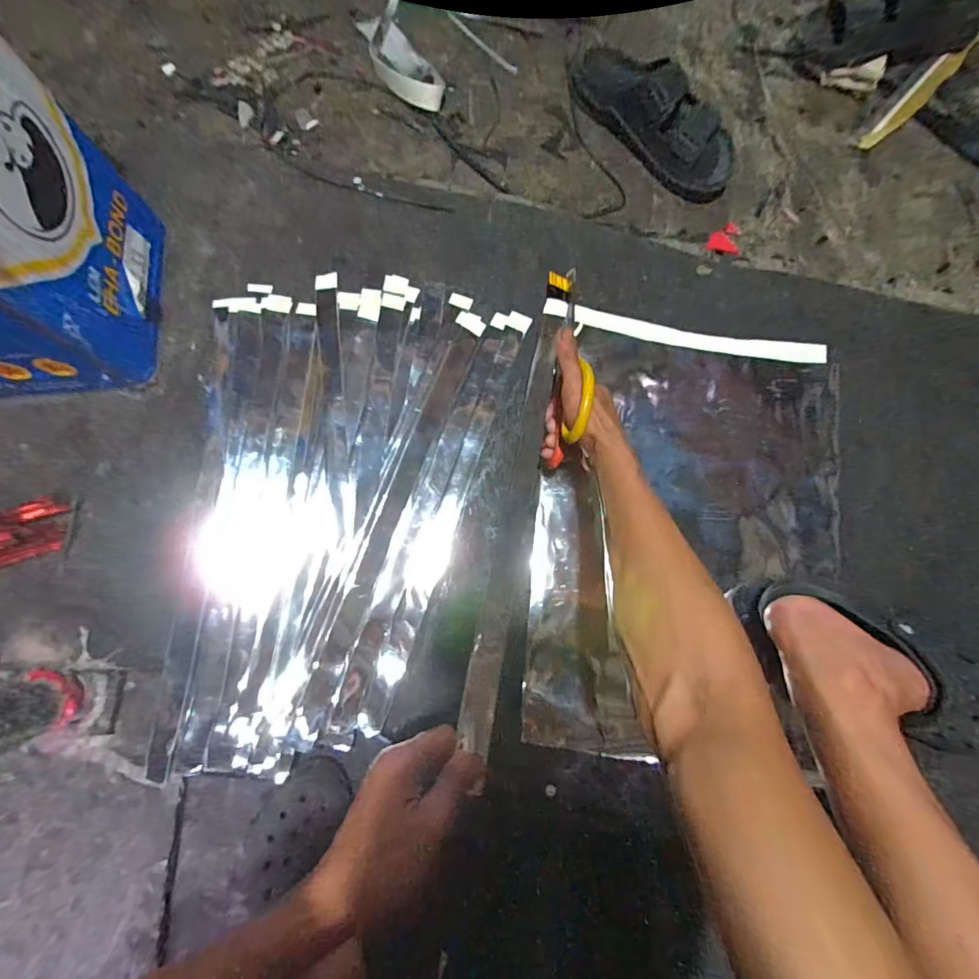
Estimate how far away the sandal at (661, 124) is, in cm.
65.6
